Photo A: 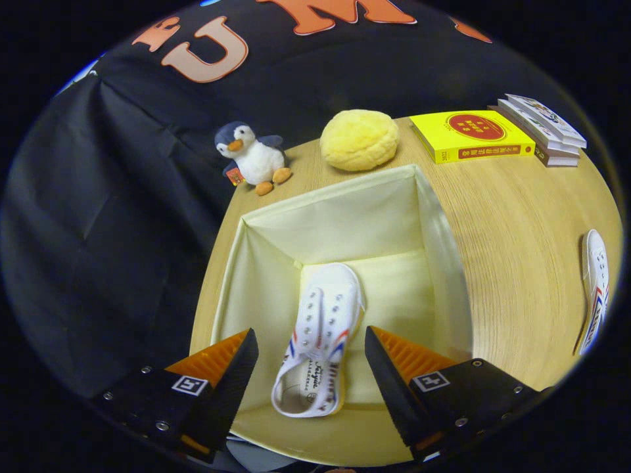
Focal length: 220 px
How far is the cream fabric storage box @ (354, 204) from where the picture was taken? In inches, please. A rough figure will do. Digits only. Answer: 8
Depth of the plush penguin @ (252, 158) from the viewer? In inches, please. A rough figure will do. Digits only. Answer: 19
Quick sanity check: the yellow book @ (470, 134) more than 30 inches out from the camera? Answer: nope
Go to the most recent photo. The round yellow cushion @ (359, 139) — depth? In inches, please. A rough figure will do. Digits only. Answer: 14
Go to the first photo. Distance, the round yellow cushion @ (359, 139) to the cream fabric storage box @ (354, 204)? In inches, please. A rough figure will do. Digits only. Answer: 9
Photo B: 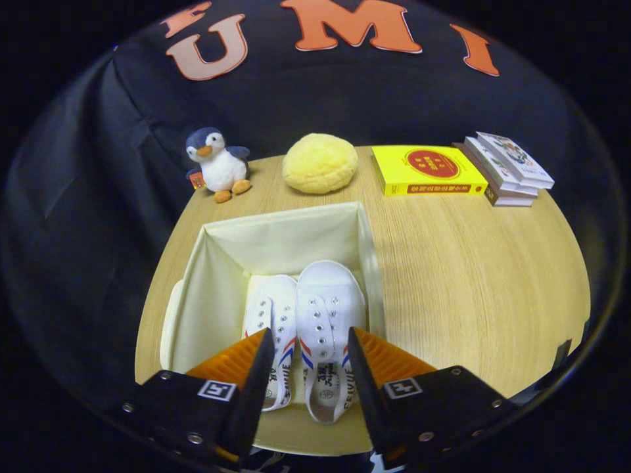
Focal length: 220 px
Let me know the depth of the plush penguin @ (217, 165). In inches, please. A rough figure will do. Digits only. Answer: 19
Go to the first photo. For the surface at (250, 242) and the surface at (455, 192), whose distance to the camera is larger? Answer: surface at (455, 192)
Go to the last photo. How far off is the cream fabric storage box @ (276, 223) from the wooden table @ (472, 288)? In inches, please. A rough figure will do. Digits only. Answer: 13
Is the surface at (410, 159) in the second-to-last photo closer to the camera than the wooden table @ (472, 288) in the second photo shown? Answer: nope
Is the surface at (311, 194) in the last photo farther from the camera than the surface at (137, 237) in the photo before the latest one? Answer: nope
